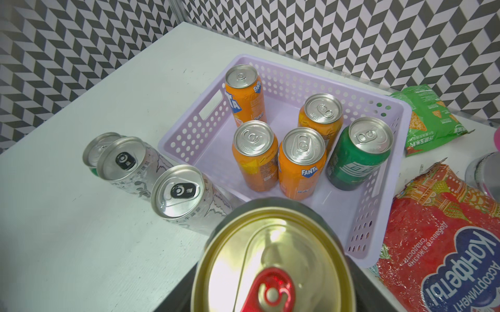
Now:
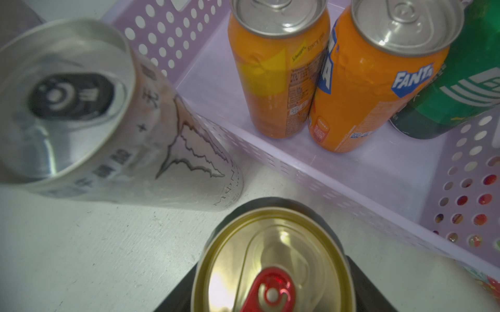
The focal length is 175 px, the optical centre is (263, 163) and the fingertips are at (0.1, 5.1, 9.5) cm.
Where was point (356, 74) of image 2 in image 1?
[287, 169]
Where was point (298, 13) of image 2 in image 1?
[261, 145]
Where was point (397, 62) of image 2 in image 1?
[300, 166]
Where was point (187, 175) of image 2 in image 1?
[213, 215]
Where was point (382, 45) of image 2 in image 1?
[294, 160]
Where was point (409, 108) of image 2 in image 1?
[333, 174]
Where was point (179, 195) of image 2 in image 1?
[208, 224]
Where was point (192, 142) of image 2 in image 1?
[216, 201]
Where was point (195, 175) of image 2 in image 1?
[216, 215]
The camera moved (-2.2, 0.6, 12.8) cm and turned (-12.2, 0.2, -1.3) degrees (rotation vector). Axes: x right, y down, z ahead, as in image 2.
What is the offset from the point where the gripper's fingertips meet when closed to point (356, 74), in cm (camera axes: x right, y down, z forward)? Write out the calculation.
Match in image 1: (287, 169)
Lens distortion: small
With the camera's turn undone = (287, 169) rotated by (12.2, -0.2, 1.3) degrees = (287, 132)
Disparity in x = 287 - 356 = -69 px
Pixels from centre = 287 - 263 = 24 px
Depth = (focal length · move right - pixels from centre · move ahead) / disparity = (175 · (-2.2) - 24 · 12.8) / (-69) = (-385 - 307.2) / (-69) = -692.2 / (-69) = 10.0 cm
Right of the camera ≈ 5.3 cm
Down from the camera ≈ -4.8 cm
From the fingertips = (right, down, depth) - fingertips = (5.3, -4.8, 10.0) - (0.1, 5.1, 9.5) = (5.2, -9.9, 0.5) cm
Between the fingers? no
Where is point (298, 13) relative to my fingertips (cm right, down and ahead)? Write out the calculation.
Match in image 1: (261, 145)
Lens distortion: small
With the camera's turn undone = (261, 145) rotated by (12.2, -0.2, 1.3) degrees = (261, 106)
Disparity in y = 106 - 13 = 93 px
Pixels from centre = 106 - 163 = -57 px
Depth = (focal length · move down - pixels from centre · move ahead) / disparity = (175 · 0.6 - (-57) · 12.8) / 93 = (105 - (-729.6)) / 93 = 834.6 / 93 = 9.0 cm
Right of the camera ≈ 1.8 cm
Down from the camera ≈ -7.2 cm
From the fingertips = (right, down, depth) - fingertips = (1.8, -7.2, 9.0) - (0.1, 5.1, 9.5) = (1.7, -12.3, -0.5) cm
Between the fingers? no
